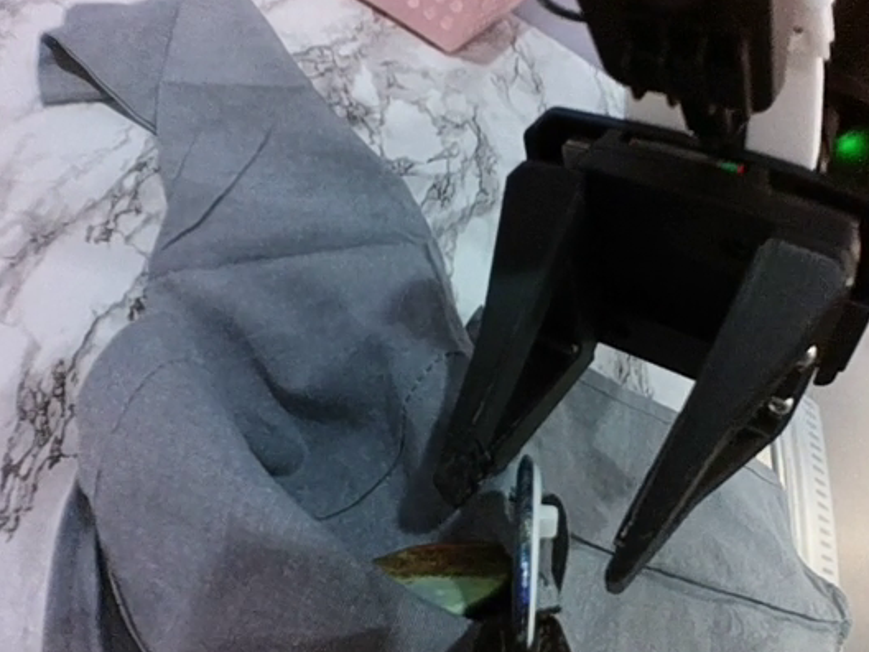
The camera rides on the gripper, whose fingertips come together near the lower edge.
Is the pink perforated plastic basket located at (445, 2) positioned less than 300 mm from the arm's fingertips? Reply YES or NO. NO
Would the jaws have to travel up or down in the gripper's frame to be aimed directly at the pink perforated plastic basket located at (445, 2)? Shift up.
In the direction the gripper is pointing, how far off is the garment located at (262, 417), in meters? Approx. 0.086 m.
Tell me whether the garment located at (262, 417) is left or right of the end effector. Pretty sure it's left.
